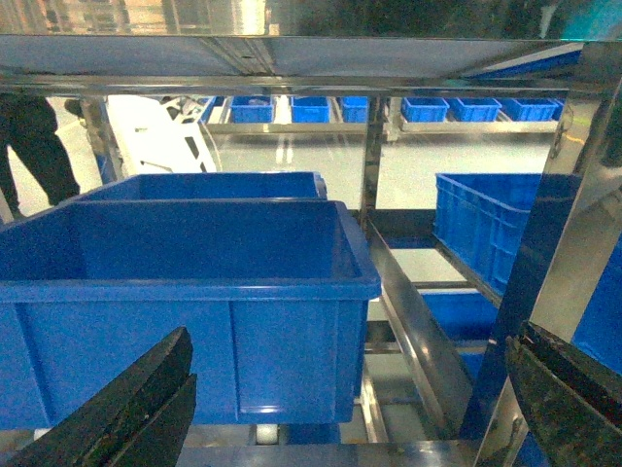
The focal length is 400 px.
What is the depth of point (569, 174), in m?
0.226
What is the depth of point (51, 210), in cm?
61.1
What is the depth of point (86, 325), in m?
0.360
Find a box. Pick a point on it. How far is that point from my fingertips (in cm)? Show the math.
Where the fingertips would meet: at (354, 332), depth ≈ 10.0 cm
Box: at (268, 184), depth ≈ 92.5 cm
Forward = object depth − fingertip depth = 92.5 − 10.0 = 82.5 cm
Right of the fingertips ≈ -13.0 cm
Down from the fingertips ≈ -16.2 cm
Distance = √(forward² + right² + down²) = √(82.5² + (-13.0)² + (-16.2)²) = 85.1 cm
